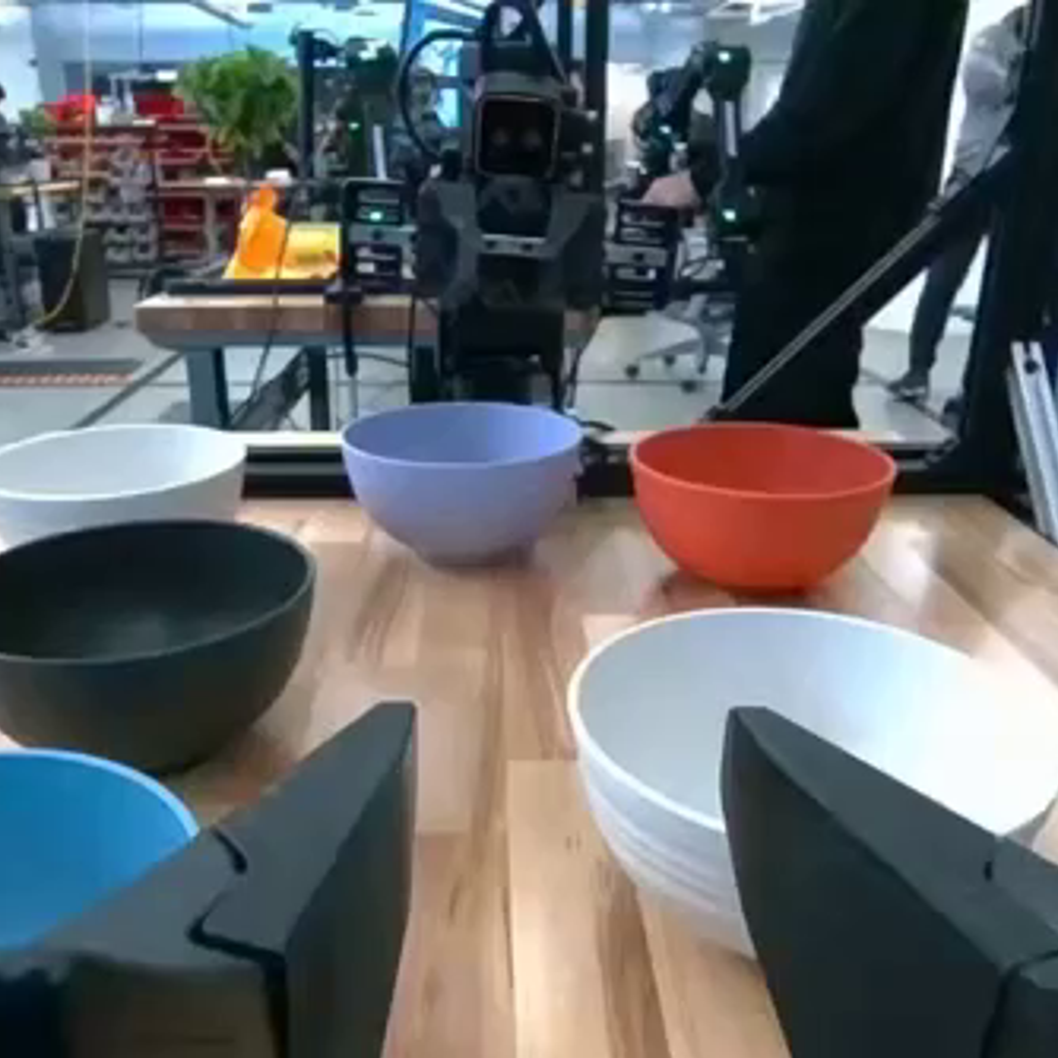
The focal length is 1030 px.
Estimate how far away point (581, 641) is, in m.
0.53
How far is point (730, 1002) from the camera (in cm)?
30.3
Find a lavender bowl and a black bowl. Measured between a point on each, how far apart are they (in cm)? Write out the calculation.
Lavender bowl: at (464, 470), depth ≈ 55.9 cm
Black bowl: at (125, 628), depth ≈ 46.8 cm
Difference across the image ≈ 17.3 cm
Depth difference = 55.9 - 46.8 = 9.1 cm
Total distance = √(difference across the image² + depth difference²) = √(17.3² + 9.1²) = 19.5 cm
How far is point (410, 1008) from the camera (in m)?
0.30
